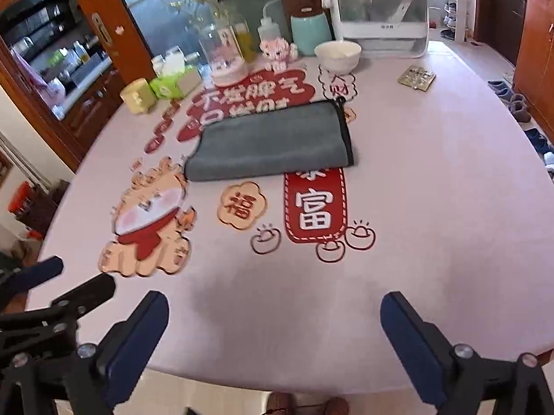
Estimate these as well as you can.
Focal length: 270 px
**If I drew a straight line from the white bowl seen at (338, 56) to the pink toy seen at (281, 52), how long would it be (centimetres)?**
roughly 15.5 centimetres

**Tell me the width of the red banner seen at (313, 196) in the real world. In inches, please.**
roughly 3.7 inches

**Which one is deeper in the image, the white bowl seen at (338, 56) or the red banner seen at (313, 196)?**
the white bowl

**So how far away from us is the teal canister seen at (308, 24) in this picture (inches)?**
roughly 23.4 inches

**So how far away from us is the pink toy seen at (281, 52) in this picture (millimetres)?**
roughly 633 millimetres

